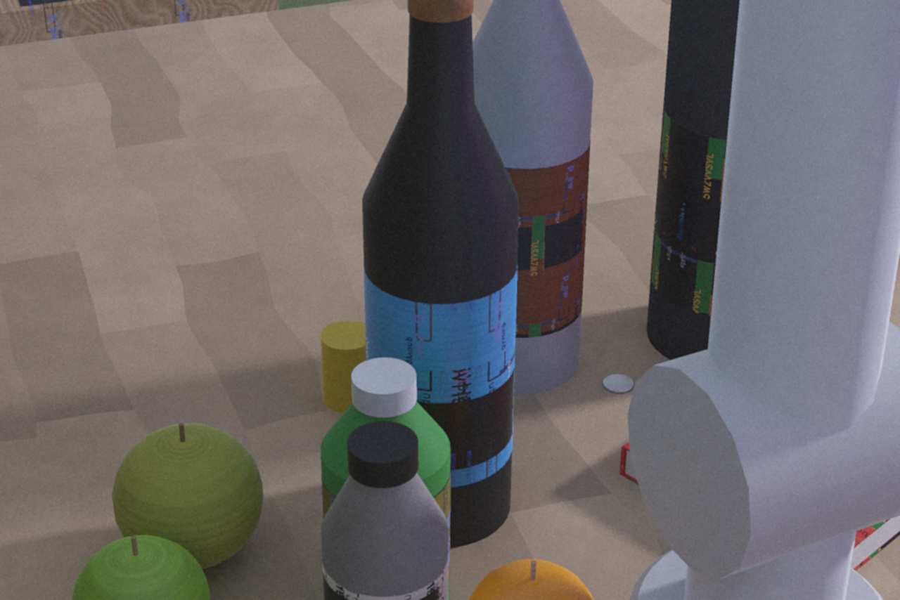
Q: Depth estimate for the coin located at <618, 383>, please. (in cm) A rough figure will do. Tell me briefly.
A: 103 centimeters or so.
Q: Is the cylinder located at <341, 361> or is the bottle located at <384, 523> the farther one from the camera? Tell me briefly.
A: The cylinder is further away.
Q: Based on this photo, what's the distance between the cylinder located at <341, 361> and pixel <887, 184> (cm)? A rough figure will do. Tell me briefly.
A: It comes to 41 centimeters.
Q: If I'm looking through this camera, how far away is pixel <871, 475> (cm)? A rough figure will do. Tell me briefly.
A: Close to 72 centimeters.
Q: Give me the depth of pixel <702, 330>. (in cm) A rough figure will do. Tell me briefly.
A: Around 103 centimeters.
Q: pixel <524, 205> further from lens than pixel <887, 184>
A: Yep.
